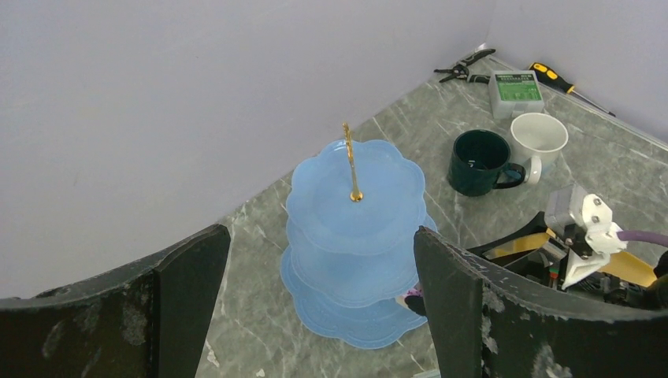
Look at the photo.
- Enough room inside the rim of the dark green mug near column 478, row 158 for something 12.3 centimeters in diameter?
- no
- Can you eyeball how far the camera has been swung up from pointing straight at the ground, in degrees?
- 35°
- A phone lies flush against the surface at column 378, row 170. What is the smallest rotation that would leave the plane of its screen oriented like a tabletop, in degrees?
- 10°
